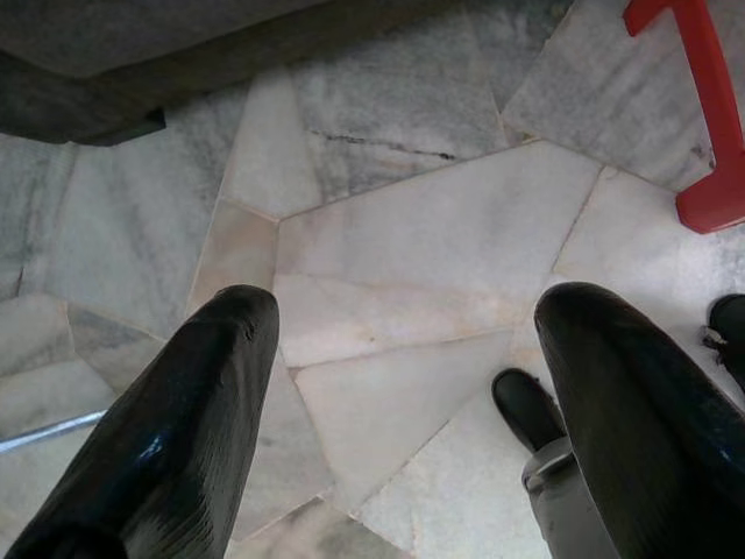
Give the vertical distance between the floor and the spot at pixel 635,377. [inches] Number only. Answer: 24.3
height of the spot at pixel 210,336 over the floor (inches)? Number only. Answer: 24.6
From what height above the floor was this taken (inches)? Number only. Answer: 27.2
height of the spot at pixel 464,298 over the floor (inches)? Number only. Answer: 0.0
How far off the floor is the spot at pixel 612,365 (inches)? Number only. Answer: 24.1
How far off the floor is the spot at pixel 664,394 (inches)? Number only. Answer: 24.4
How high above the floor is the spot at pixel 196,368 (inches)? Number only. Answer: 24.8
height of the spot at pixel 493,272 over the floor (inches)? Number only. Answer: 0.0
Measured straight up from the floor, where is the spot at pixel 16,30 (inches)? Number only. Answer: 13.3
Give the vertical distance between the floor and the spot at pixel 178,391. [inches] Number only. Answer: 25.0
